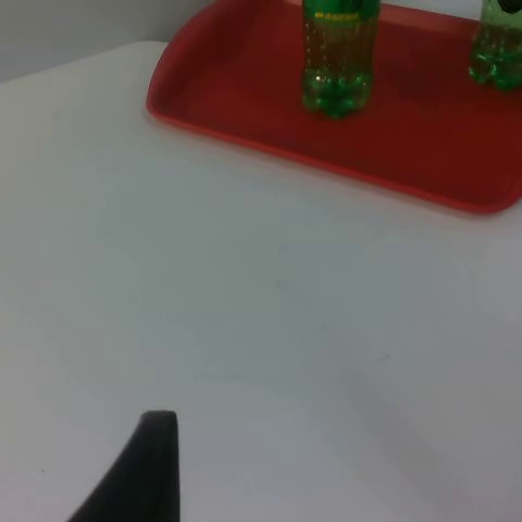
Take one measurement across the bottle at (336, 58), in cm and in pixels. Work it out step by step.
Actual size ~ 5.7 cm
Edges: (306, 58), (372, 58)
Size in pixels = 372 - 306 = 66 px
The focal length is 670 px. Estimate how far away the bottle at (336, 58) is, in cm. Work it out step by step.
Distance = focal length * actual size / size in pixels = 670 * 5.7 / 66 = 57.9 cm
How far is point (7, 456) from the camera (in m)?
0.438
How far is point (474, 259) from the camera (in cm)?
49.9
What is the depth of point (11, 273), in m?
0.542
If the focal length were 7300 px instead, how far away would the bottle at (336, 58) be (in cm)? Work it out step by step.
Distance = focal length * actual size / size in pixels = 7300 * 5.7 / 66 = 630.5 cm
